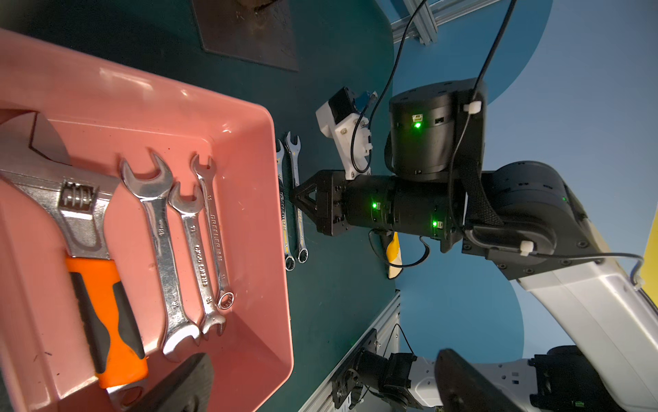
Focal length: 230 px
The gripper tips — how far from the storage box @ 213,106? The storage box @ 213,106 is located 16.4 centimetres from the end effector's fingertips.
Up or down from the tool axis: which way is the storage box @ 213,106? In the gripper's frame, the vertical direction toward the storage box @ 213,106 is up.
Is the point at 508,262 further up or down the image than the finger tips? In the image, the point at 508,262 appears further up.
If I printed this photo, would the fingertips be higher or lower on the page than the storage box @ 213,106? In the photo, the fingertips appear lower than the storage box @ 213,106.
